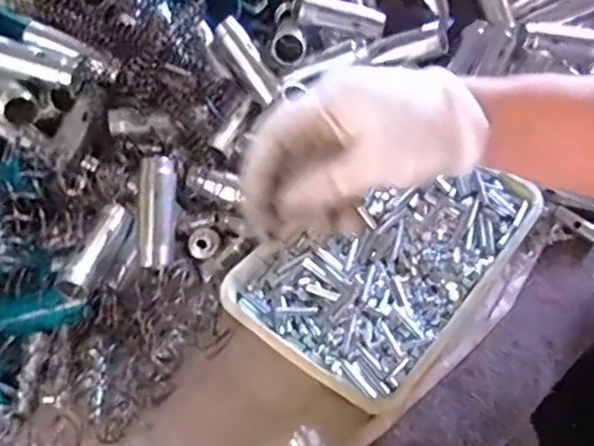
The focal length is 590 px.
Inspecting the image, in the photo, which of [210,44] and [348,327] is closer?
[348,327]

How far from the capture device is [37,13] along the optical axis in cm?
44.7

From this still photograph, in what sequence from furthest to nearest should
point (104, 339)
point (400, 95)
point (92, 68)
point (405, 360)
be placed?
1. point (92, 68)
2. point (104, 339)
3. point (405, 360)
4. point (400, 95)

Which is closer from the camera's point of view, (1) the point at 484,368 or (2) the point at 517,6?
(1) the point at 484,368

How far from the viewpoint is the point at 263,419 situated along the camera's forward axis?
37.1 centimetres

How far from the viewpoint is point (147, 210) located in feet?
1.245

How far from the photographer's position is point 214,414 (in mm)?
381

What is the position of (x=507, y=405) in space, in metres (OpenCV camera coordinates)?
(0.135, 0.117, 0.372)

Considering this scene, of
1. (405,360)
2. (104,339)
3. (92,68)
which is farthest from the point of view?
(92,68)

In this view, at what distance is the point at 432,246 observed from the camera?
0.402m

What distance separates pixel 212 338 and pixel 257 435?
0.230ft

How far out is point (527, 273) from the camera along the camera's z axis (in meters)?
0.405

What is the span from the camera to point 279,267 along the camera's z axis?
40.4 centimetres

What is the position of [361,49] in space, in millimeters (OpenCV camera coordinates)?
(48, -127, 432)

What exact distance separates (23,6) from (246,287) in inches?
10.42

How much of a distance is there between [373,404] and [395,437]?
0.106ft

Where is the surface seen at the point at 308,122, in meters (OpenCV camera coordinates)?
(0.006, -0.049, 0.291)

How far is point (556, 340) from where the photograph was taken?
393mm

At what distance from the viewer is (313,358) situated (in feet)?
1.192

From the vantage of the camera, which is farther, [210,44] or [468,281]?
[210,44]

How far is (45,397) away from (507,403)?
294 millimetres

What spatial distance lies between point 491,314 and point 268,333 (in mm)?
151

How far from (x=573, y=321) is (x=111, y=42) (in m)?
0.383
